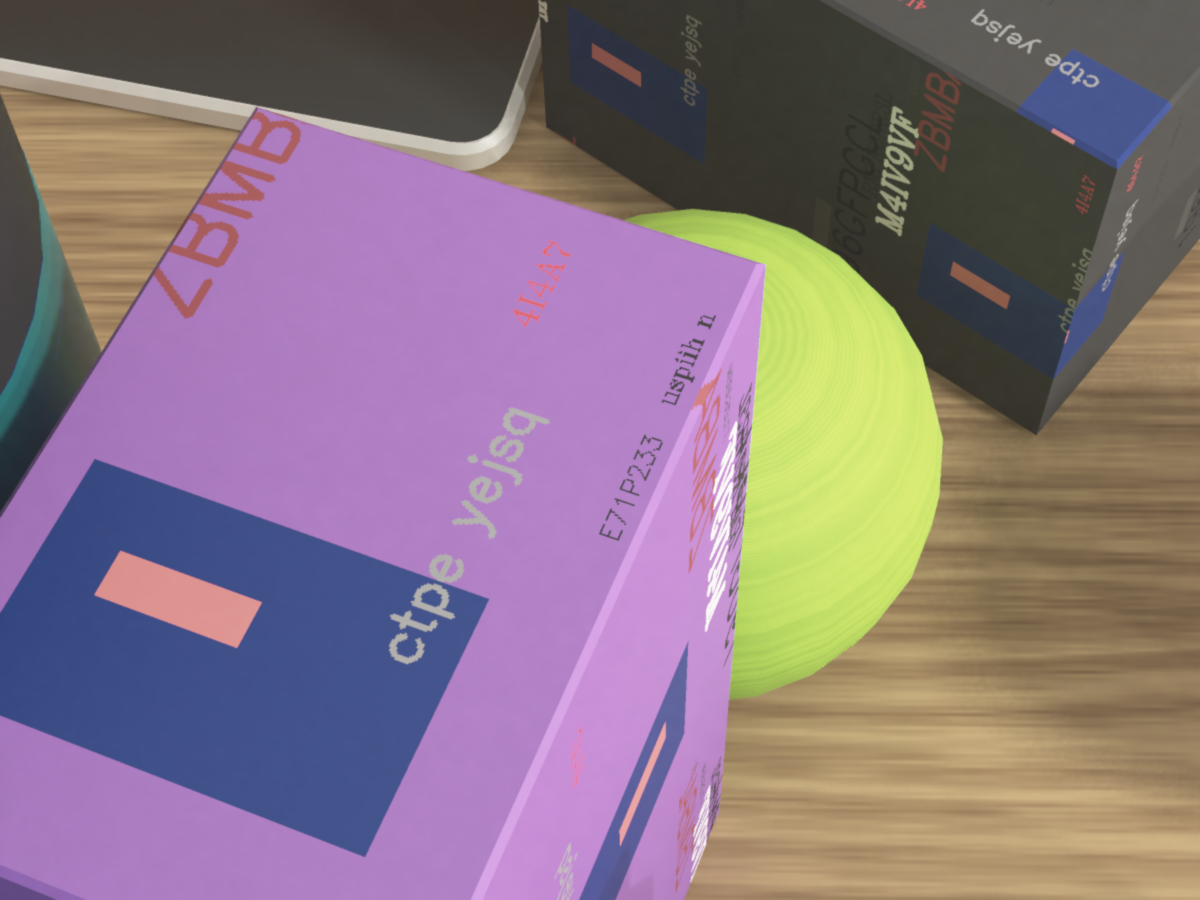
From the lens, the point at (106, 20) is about forty-four centimetres away.
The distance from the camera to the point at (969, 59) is thirty-four centimetres.
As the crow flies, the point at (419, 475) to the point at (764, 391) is eleven centimetres.
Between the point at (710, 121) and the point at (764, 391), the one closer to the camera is the point at (764, 391).
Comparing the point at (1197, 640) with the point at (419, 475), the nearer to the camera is the point at (419, 475).
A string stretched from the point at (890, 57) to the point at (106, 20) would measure eighteen centimetres.
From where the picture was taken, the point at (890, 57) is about thirty-four centimetres away.
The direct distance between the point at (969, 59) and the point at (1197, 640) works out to eleven centimetres.
